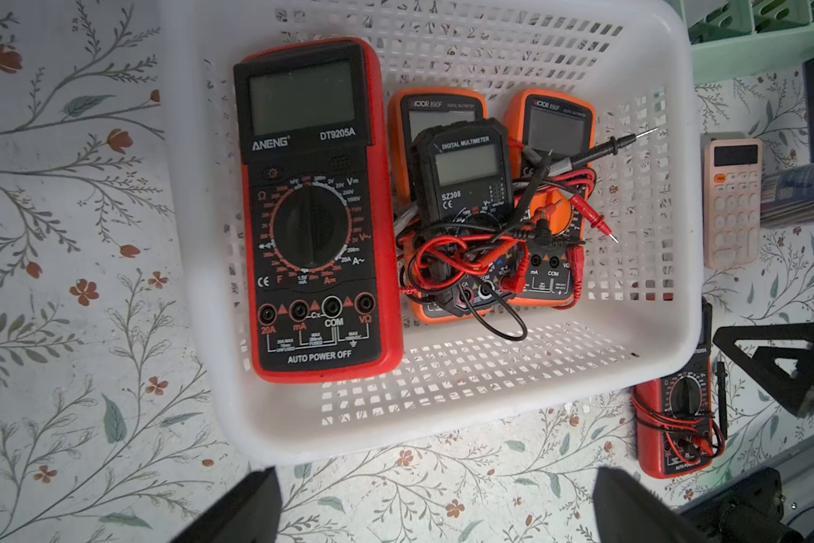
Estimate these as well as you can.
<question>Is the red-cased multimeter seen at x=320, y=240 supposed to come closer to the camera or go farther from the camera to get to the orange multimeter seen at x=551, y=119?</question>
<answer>farther</answer>
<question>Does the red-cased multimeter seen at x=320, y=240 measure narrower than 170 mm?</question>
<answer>yes</answer>
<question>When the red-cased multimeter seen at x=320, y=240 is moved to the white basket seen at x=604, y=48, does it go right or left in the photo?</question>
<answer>right</answer>
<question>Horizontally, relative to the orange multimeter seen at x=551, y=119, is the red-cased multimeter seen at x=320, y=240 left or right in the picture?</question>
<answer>left</answer>
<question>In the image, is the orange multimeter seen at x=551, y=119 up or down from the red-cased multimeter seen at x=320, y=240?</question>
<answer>up</answer>
